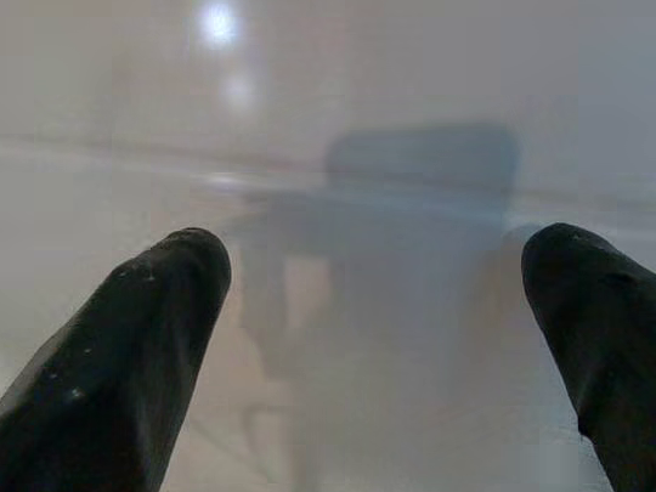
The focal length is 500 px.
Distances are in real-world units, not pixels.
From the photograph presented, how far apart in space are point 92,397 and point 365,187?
0.079 meters

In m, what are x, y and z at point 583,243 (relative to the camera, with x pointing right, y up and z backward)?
(0.046, 0.000, -0.088)

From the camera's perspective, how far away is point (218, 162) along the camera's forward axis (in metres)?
0.131

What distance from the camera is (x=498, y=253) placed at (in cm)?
11.4

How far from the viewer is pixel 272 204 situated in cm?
13.0

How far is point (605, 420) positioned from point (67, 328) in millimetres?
77

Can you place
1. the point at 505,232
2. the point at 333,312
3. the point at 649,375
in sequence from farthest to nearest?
the point at 333,312, the point at 505,232, the point at 649,375

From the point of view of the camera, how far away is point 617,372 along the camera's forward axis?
0.231ft

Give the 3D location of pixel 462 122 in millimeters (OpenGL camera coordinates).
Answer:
(30, 28, -109)

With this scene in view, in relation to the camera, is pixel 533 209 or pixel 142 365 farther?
pixel 533 209

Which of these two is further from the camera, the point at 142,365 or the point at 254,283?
the point at 254,283

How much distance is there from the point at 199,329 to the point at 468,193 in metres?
0.066

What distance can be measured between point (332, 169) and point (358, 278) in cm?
2.9

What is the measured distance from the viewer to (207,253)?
92mm

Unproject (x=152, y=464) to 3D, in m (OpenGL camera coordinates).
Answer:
(-0.024, -0.030, -0.069)

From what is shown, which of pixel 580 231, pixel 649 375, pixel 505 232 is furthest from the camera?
pixel 505 232

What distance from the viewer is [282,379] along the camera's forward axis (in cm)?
15.3

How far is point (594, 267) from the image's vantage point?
0.080 m

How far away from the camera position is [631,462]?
6.8 centimetres

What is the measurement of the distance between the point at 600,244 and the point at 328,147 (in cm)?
6.4

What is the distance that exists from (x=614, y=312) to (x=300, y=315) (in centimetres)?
8.6

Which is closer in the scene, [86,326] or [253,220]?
[86,326]

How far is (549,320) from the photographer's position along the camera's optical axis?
90 mm
